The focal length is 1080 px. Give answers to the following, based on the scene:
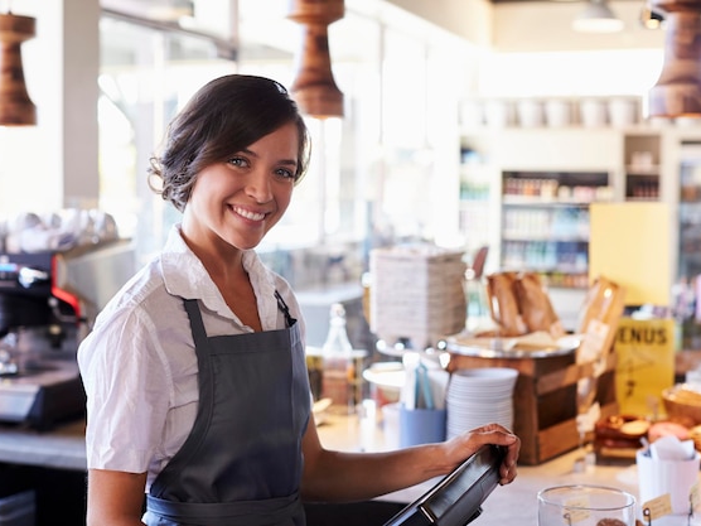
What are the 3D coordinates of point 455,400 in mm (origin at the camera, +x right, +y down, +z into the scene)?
(280, 365, 2855)

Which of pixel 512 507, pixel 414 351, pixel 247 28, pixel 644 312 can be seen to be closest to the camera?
pixel 512 507

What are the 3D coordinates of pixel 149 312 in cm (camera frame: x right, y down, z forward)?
(-34, 8, 181)

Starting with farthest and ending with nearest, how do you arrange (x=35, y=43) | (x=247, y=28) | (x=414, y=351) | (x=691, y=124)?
(x=691, y=124)
(x=247, y=28)
(x=35, y=43)
(x=414, y=351)

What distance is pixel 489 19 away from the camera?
10.8 metres

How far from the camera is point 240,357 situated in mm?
1917

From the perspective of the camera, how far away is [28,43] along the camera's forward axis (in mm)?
4707

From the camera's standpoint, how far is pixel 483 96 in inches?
410

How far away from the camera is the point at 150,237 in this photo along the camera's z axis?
4.93 meters

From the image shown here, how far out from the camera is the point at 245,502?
1918mm

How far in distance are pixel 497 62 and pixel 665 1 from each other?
27.0ft

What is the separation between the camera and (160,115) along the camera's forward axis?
646cm

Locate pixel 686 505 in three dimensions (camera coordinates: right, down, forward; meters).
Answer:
(0.76, 0.55, 2.43)

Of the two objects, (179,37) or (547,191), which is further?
(547,191)

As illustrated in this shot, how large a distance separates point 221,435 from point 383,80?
8.10 meters

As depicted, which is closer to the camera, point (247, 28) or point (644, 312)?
point (644, 312)

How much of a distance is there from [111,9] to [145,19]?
354 millimetres

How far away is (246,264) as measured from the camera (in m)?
2.08

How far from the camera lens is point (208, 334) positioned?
1907 mm

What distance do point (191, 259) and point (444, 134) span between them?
909 centimetres

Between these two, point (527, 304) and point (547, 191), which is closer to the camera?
point (527, 304)

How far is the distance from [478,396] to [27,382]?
1.41 metres

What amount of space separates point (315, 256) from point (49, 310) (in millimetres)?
4975
